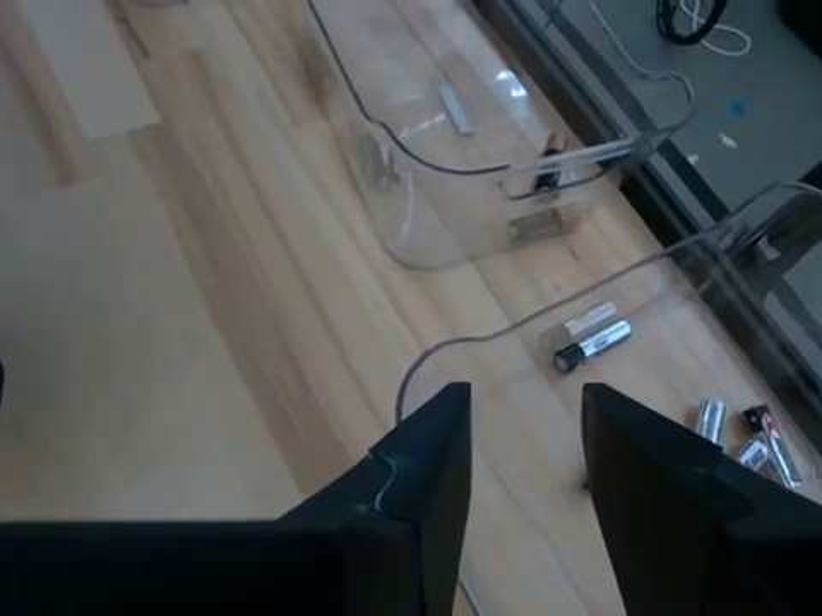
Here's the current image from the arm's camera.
**How far is the silver battery at [711, 416] from the end of the gripper fingers? Roughly is fine.**
10 inches

